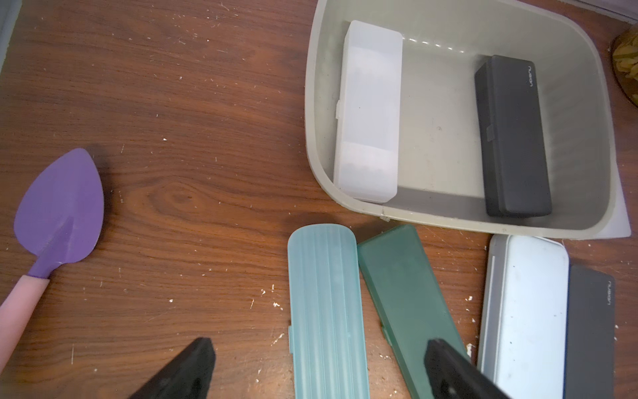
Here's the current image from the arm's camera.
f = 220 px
How much farther into the scene does pixel [424, 45] lie than pixel [95, 183]?
=> ~0.094 m
How much farther into the scene does pixel [463, 260] lie than pixel [137, 198]?
=> ~0.048 m
I want to know how far pixel [396, 61] is from the camera.
=> ~0.271 m
Camera distance of pixel [324, 221]?
=> ~0.260 m
Estimate, in the real 3D scene, the distance from pixel [324, 221] to pixel [463, 260].
=> ~0.182 m
Pixel [137, 198] and pixel [95, 183]: distance?
=> ~0.035 m
How far is pixel [345, 153] from where the picture was taken?
=> ~0.244 m
